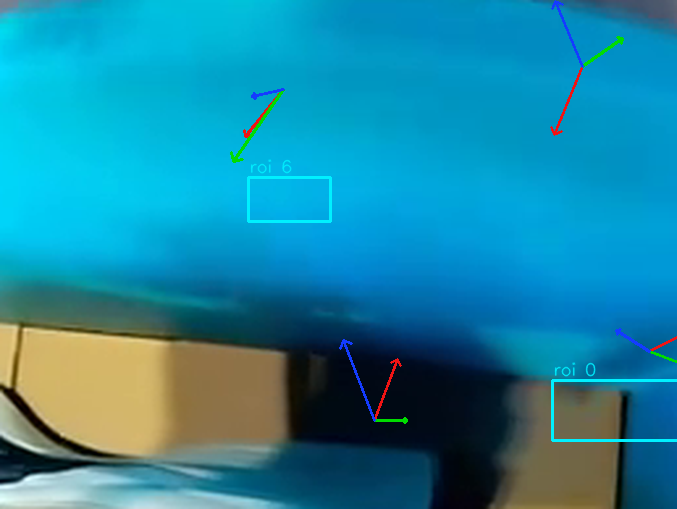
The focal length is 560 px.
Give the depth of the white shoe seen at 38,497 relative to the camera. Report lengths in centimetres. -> 7.9 cm
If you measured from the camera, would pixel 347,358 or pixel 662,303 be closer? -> pixel 662,303
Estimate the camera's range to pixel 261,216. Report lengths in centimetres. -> 7.4 cm
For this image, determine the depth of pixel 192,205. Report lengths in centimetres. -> 7.4 cm
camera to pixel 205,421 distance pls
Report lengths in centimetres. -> 16.4 cm
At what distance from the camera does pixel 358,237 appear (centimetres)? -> 7.7 cm
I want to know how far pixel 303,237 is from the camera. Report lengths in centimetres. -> 8.0 cm
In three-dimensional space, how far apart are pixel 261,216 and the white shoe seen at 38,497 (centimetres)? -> 6.1 cm
